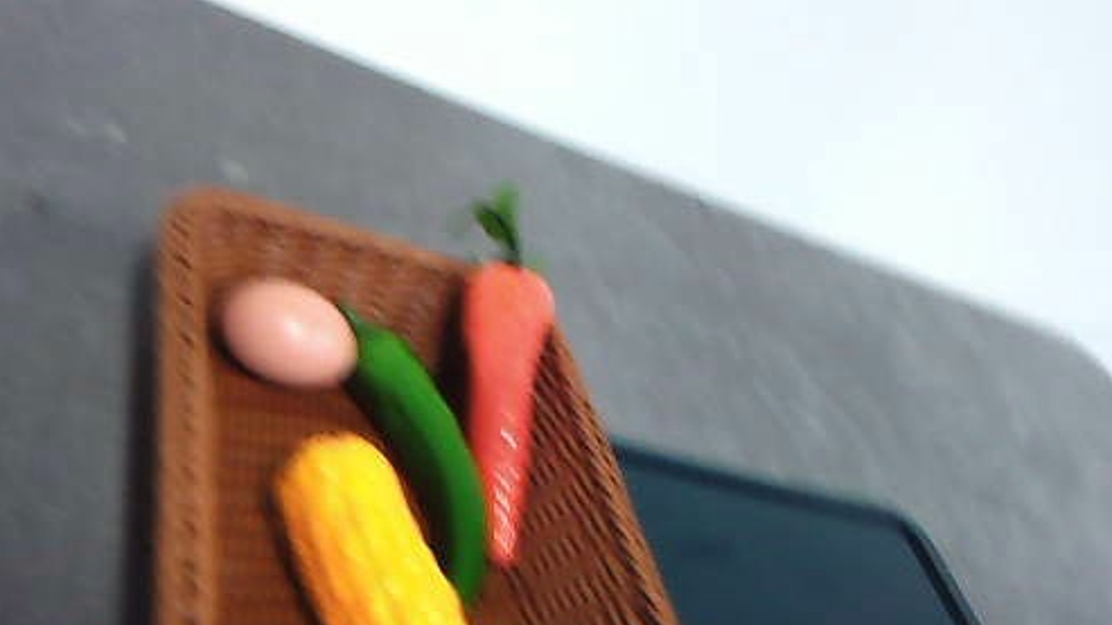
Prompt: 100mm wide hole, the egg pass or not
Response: Yes.

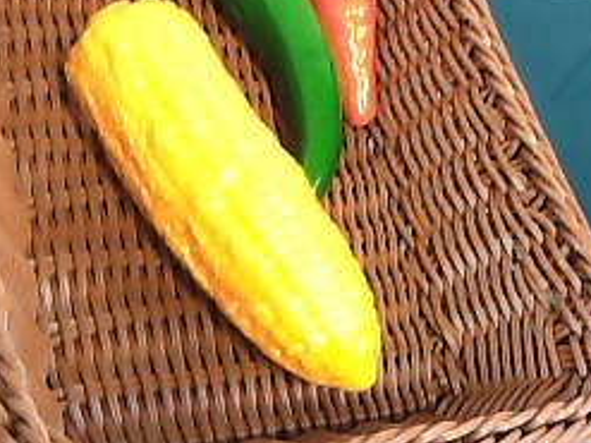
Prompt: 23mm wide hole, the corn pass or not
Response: No.

